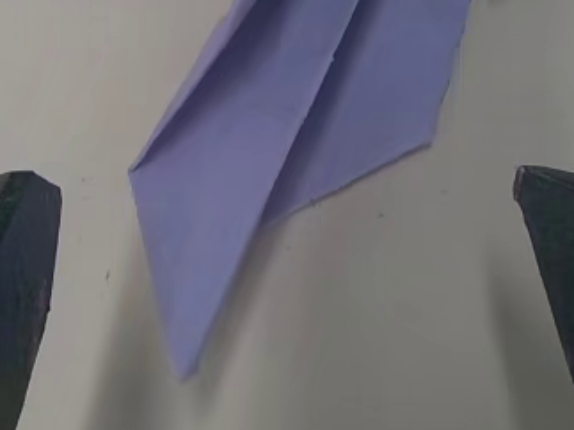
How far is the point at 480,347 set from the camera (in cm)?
13.4

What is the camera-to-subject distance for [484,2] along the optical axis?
173 mm

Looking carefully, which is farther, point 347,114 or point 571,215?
point 347,114

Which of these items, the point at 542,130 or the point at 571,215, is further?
the point at 542,130

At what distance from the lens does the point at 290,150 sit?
0.165 meters

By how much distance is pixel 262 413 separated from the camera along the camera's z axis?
5.49 inches

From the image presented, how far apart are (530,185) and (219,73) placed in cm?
9.9

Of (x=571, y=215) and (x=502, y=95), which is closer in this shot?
(x=571, y=215)

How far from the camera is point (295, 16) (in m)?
0.183

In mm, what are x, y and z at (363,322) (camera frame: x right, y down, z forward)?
(15, 21, 143)

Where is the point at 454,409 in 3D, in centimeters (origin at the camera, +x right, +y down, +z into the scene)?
(2.9, 3.4, 13.0)

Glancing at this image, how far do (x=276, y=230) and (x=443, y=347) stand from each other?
4.3 centimetres

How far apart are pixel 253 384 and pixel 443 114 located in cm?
7.3

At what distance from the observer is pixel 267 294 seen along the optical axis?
0.494 feet

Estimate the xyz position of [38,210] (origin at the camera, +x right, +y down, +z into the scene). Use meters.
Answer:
(-0.033, -0.001, 0.090)

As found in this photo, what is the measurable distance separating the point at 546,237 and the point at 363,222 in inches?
2.28

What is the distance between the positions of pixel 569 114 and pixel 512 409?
0.064 metres

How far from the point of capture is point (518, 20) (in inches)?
6.63

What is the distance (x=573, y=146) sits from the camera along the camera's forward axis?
149 mm

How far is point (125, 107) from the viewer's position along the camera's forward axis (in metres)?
0.184

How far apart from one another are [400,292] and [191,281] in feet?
0.146
